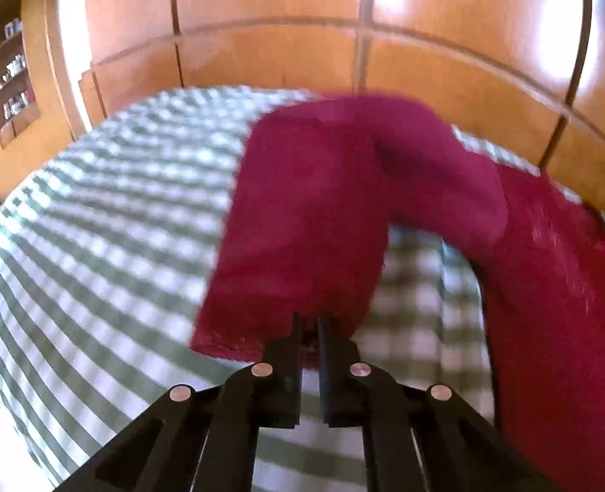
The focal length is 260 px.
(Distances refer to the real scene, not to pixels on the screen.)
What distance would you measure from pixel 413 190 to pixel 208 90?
39.8 cm

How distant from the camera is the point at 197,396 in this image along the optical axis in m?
0.065

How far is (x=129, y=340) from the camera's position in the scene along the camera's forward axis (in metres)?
0.134

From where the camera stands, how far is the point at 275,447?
0.106 metres

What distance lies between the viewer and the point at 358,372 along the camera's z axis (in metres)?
0.071

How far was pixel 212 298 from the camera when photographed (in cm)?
12.4

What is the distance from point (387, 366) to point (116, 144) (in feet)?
1.372

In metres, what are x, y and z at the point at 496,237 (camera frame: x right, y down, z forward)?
(0.164, -0.009, 0.178)

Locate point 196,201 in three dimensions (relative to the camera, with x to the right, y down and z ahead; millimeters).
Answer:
(-94, -40, 217)

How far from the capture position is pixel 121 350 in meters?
0.129

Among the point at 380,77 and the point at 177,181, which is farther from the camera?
the point at 380,77

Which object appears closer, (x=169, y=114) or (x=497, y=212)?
(x=497, y=212)

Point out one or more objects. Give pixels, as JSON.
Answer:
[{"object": "maroon shirt", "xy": [315, 209]}]

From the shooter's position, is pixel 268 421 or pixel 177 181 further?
pixel 177 181

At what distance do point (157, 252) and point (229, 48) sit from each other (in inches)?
16.42

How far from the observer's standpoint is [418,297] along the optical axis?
0.521ft

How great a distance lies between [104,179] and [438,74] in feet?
1.631

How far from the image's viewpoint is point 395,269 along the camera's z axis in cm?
17.5
